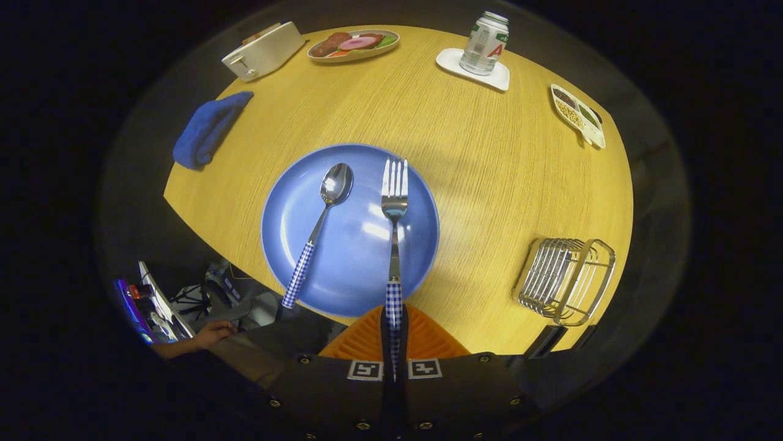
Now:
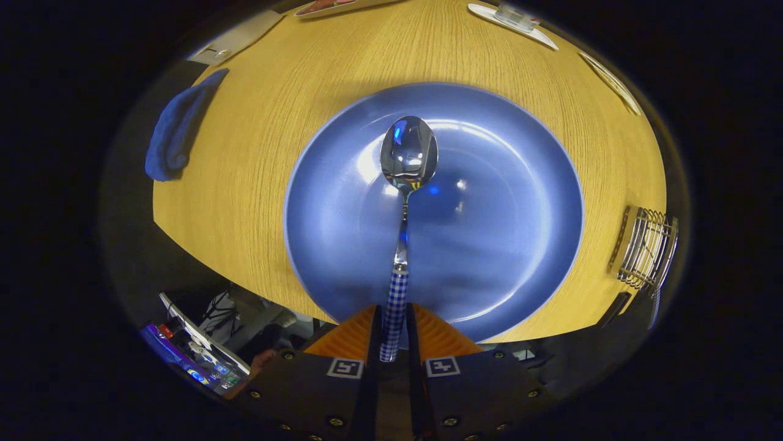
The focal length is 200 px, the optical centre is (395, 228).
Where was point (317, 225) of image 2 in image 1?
[278, 221]
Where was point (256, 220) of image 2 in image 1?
[246, 214]
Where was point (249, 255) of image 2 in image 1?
[235, 236]
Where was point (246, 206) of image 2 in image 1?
[242, 205]
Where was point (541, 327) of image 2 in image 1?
hidden
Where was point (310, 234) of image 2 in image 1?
[272, 225]
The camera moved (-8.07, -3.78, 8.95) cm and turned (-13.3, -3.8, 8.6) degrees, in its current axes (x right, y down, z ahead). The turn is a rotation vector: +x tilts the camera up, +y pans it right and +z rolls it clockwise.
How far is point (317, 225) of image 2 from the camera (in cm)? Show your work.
Same point in image 1: (278, 221)
Lens distortion: too large to triangulate
Depth ≈ 13.3 cm
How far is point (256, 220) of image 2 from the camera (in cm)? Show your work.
Same point in image 1: (246, 214)
Lens distortion: too large to triangulate
Depth ≈ 15.4 cm
